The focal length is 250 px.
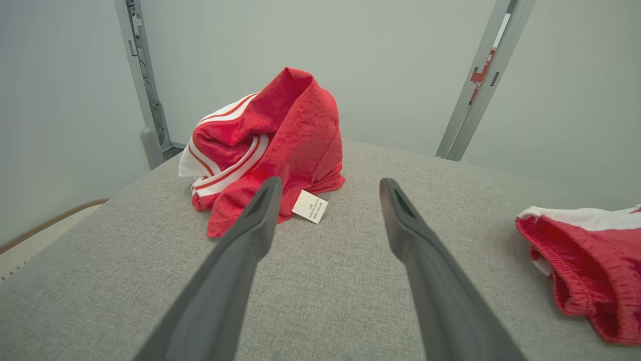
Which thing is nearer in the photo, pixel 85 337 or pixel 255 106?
pixel 85 337

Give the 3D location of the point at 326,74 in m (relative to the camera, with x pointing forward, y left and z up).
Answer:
(0.695, -0.019, 0.278)

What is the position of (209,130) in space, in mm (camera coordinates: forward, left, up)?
(233, 106, 40)

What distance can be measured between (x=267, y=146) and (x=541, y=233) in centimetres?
28.7

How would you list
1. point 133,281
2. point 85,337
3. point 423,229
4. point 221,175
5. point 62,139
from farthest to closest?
point 62,139 > point 221,175 > point 133,281 > point 85,337 > point 423,229

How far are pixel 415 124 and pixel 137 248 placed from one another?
2.277 ft

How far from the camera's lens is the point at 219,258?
0.224 feet

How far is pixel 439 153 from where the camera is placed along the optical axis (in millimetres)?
739

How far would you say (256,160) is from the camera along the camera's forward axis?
266 mm

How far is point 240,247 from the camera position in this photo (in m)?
0.07

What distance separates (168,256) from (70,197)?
1.654 feet

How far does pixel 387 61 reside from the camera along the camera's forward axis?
642mm

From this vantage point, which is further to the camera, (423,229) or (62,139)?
(62,139)

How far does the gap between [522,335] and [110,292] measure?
33.0 centimetres

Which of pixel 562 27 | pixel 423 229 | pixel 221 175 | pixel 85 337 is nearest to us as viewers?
pixel 423 229

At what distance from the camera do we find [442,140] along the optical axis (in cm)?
71.7

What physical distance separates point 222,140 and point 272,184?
0.17 m

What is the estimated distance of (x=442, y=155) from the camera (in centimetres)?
74.0

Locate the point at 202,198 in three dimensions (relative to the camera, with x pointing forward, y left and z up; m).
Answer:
(0.243, 0.118, -0.026)

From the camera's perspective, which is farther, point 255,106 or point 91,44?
point 91,44

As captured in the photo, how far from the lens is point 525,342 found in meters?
0.18

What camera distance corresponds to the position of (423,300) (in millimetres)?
64

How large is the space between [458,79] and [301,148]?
0.59m
